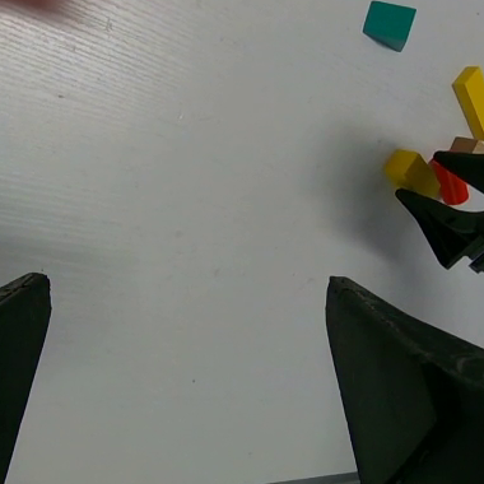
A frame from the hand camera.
Prompt: the plain block at [389, 22] broader than 2 cm
Response: Yep.

Prompt: Estimate the camera's range to the small yellow block at [471, 91].
Response: Approximately 46.4 cm.

Prompt: What's the straight distance from the small yellow block at [471, 91] over to the plain block at [389, 22]?
Response: Approximately 13.1 cm.

